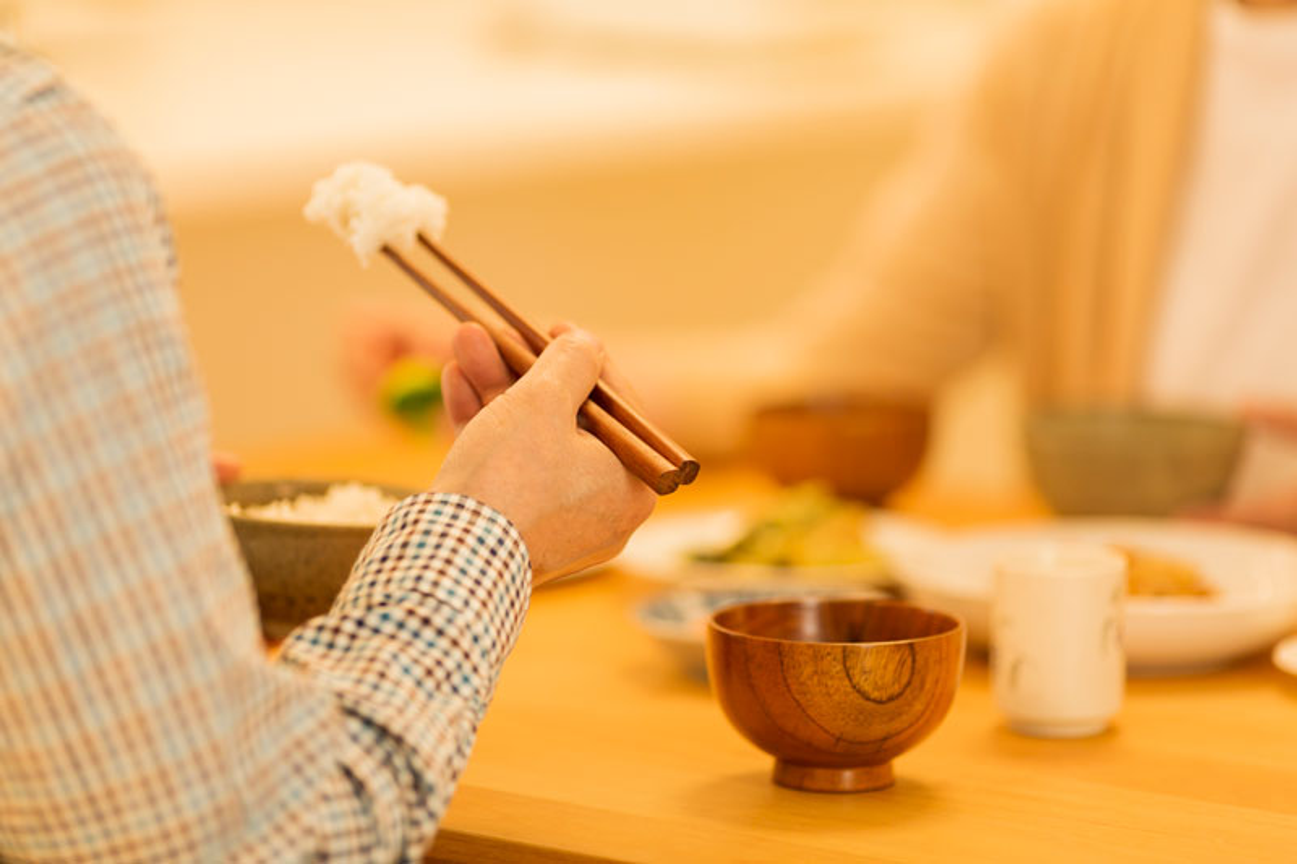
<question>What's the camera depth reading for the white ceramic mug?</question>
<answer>1.27 m.</answer>
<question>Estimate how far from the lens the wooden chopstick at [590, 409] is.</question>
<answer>1.15 m.</answer>
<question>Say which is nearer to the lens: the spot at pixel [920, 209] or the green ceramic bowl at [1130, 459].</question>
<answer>The green ceramic bowl at [1130, 459].</answer>
